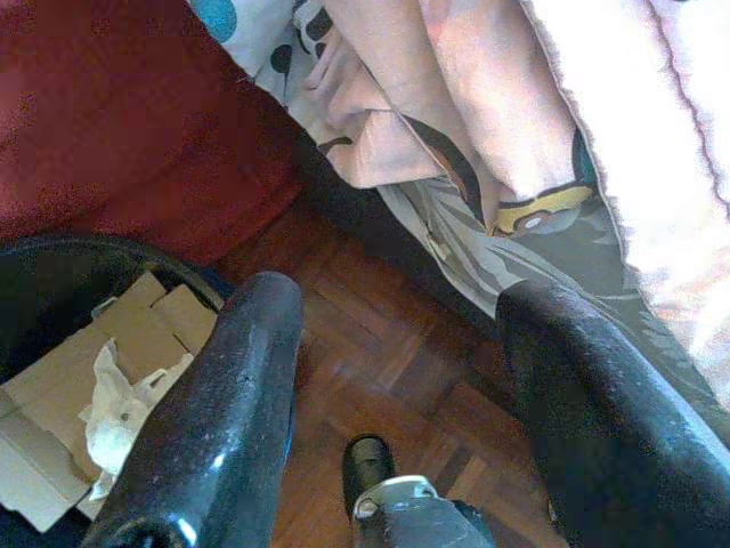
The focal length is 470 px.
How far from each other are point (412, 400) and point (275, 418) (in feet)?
1.970

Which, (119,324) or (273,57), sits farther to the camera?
(119,324)

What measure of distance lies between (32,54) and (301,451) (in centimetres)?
52.5

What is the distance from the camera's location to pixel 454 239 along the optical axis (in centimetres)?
37.3

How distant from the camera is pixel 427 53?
21.0 cm

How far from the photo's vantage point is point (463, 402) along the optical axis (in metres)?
0.649

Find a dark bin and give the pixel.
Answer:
(46,284)

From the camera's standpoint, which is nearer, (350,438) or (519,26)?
(519,26)

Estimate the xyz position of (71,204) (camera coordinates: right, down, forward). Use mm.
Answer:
(-243, -60, 382)

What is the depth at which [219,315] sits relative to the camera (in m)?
0.084

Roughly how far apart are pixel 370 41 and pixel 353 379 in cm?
49.9

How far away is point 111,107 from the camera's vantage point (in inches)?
13.56

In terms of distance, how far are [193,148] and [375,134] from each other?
0.257 m

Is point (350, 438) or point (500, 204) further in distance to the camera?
point (350, 438)

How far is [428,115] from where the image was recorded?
0.757 ft

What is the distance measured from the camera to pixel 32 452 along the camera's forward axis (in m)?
0.441

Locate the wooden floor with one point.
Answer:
(388,378)

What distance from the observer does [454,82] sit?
205mm

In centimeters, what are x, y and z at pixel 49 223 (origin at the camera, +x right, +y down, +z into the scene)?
(-26.1, -4.4, 38.2)
